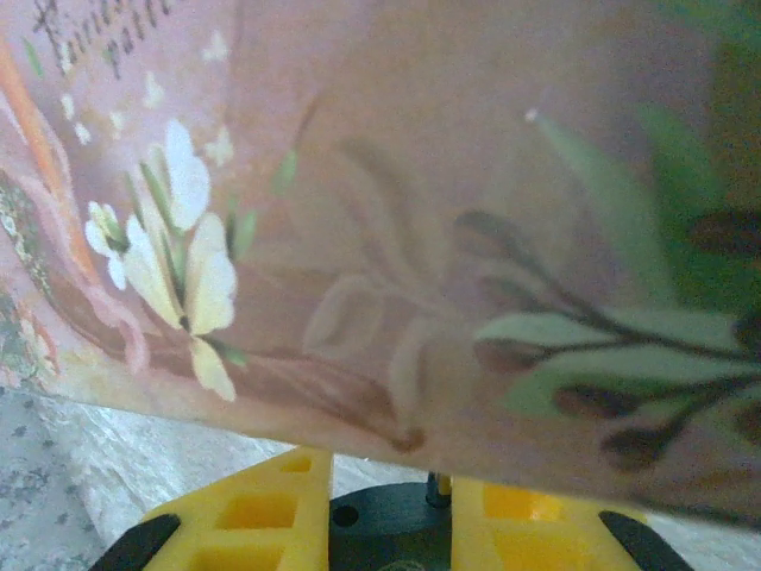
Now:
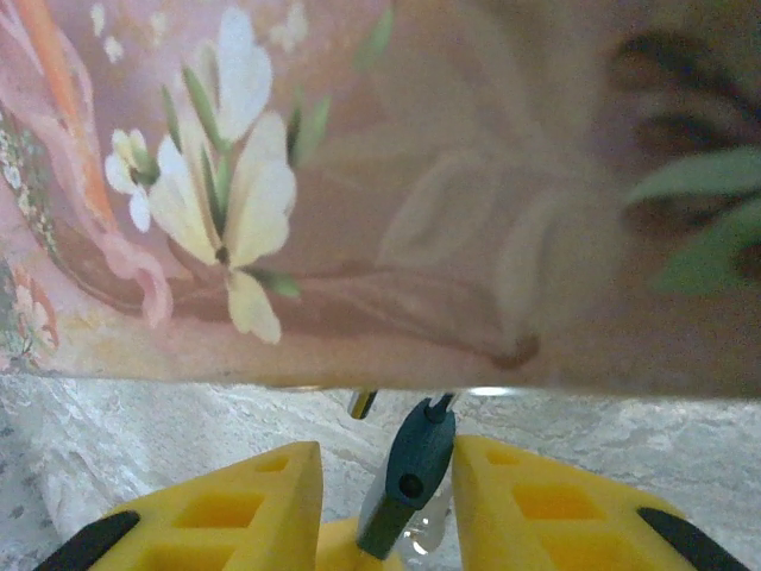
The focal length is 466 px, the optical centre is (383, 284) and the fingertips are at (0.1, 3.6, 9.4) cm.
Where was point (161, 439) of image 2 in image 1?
[193, 467]
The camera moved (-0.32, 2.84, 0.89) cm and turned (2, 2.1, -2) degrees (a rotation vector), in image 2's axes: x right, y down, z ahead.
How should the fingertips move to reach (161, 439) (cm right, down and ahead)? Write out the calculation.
In image 1: (193, 467)
Lens distortion: small
With the camera's turn undone = (193, 467) rotated by (-2, -2.1, 2) degrees = (163, 482)
Parallax in y = 482 - 439 = 43 px
Pixels from centre = 482 - 284 = 198 px
Depth = (focal length * move down - pixels from centre * move ahead) / parallax = (466 * 2.84 - 198 * 0.89) / 43 = (1323.44 - 176.22) / 43 = 1147.22 / 43 = 26.7 cm
Right of the camera: about -12.9 cm
Down from the camera: about 9.0 cm
From the fingertips = (right, down, depth) - fingertips = (-12.9, 9.0, 26.7) - (0.1, 3.6, 9.4) = (-13.0, 5.4, 17.3) cm
Between the fingers? no
